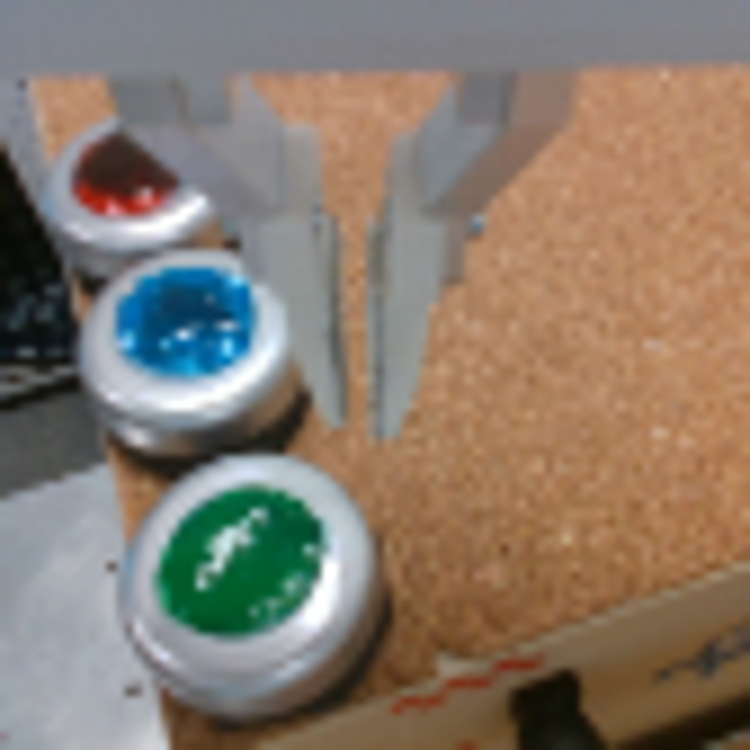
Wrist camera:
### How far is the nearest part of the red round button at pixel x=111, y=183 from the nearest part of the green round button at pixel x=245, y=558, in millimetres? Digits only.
112

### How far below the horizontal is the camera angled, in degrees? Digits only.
55

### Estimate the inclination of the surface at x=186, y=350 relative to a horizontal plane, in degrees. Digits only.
12

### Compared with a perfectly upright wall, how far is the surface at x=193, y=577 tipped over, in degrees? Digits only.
76

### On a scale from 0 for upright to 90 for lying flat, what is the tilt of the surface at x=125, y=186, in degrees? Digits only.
82

